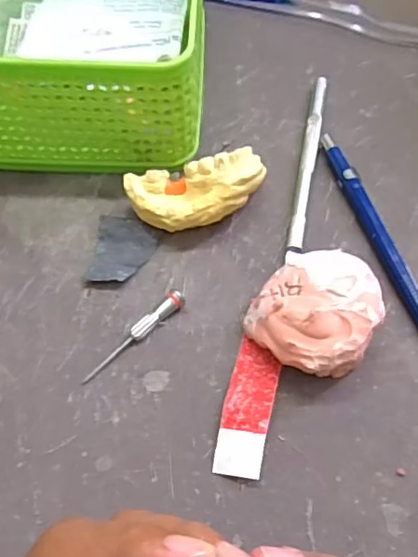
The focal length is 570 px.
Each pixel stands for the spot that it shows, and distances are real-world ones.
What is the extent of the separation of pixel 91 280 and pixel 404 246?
0.508 feet

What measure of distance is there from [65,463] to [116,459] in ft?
0.070

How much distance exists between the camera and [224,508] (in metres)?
0.221

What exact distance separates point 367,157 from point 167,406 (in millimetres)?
174

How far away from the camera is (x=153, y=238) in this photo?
29.2 cm

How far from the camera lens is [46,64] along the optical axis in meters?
0.269

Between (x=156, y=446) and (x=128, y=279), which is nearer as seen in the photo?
(x=156, y=446)

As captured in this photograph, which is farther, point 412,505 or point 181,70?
point 181,70

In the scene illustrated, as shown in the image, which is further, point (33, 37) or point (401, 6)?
point (401, 6)

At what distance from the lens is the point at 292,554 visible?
0.467ft

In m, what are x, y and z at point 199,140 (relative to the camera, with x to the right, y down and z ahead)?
(-0.004, -0.070, 0.321)

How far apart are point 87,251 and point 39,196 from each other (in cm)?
4.2

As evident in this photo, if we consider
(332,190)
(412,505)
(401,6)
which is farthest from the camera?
(401,6)

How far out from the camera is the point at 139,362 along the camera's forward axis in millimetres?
258

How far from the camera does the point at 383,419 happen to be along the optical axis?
24.1 cm

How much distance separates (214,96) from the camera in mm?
343

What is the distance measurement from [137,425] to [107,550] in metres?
0.104

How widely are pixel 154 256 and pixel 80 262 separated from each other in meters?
0.036

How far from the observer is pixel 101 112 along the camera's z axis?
0.935ft

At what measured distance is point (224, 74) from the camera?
35.2cm

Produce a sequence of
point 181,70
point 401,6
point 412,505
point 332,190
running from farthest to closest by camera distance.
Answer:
point 401,6, point 332,190, point 181,70, point 412,505

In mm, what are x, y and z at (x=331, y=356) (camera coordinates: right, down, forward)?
(50, 32, 231)

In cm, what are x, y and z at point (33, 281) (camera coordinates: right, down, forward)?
(-8.3, 0.3, 28.0)
